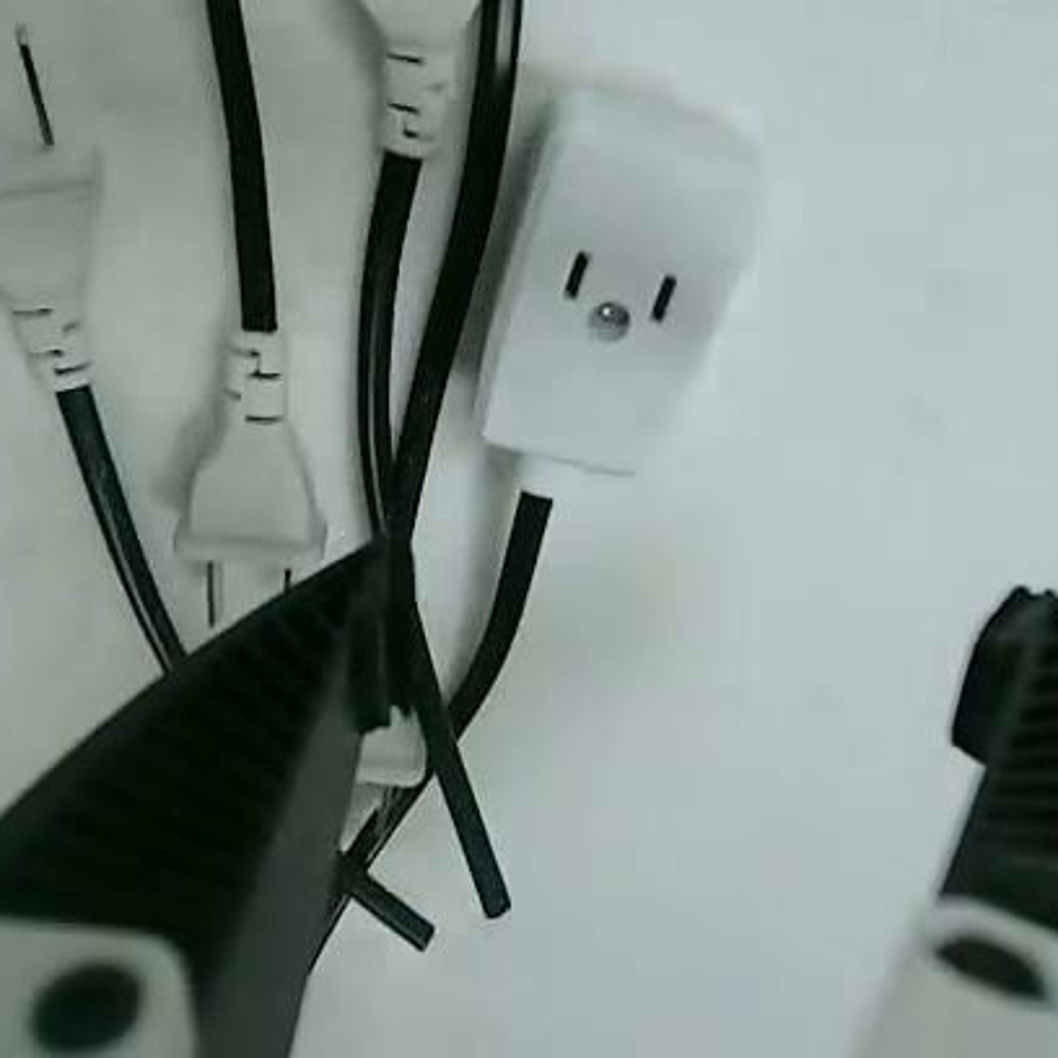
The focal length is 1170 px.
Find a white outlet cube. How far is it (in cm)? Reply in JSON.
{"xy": [613, 291], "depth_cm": 16.3}
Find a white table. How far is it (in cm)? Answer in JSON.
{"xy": [989, 125], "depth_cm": 16.5}
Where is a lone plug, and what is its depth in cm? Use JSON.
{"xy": [6, 203], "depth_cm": 17.9}
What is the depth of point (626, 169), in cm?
15.5
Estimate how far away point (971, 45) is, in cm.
16.0
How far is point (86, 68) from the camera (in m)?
0.17
